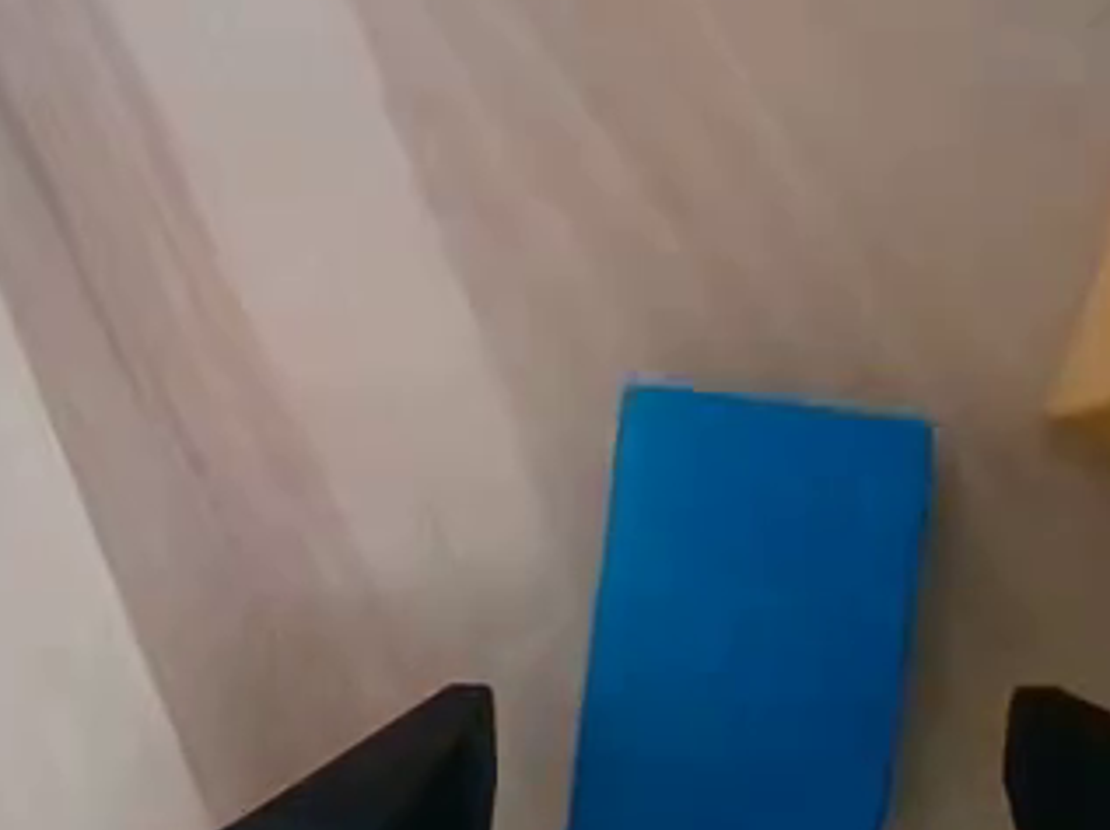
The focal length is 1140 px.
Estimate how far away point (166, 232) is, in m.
0.115
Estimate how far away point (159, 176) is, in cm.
11.5
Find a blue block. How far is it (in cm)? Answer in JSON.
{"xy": [772, 492], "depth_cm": 10.1}
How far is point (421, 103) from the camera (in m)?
0.113
